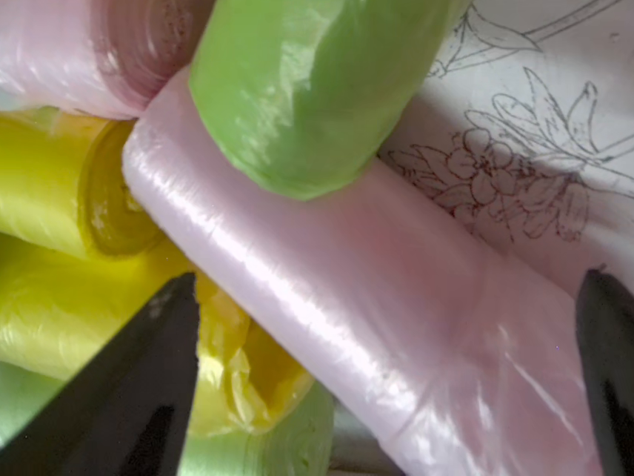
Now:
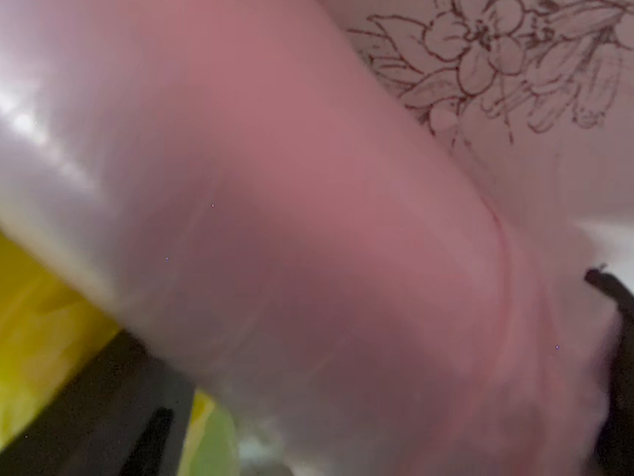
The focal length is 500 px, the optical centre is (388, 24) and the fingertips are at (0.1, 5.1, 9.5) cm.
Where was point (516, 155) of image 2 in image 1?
[517, 251]
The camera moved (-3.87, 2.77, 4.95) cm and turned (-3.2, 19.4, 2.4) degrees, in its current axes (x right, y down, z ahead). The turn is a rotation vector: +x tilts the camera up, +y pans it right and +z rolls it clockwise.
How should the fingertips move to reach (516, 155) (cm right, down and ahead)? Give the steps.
Same point in image 1: (517, 251)
Lens distortion: small
Without the rotation = (517, 251) rotated by (3.2, -19.4, -2.4) degrees = (352, 210)
Disparity in x = 352 - 516 = -164 px
Pixels from centre = 352 - 388 = -36 px
Depth = (focal length * move right - pixels from centre * move ahead) / disparity = (500 * (-3.87) - (-36) * 4.95) / (-164) = (-1935 - (-178.2)) / (-164) = -1756.8 / (-164) = 10.7 cm
Right of the camera ≈ 2.7 cm
Down from the camera ≈ 2.6 cm
From the fingertips = (right, down, depth) - fingertips = (2.7, 2.6, 10.7) - (0.1, 5.1, 9.5) = (2.6, -2.5, 1.2) cm
Would closing now pinch that exact spot? no
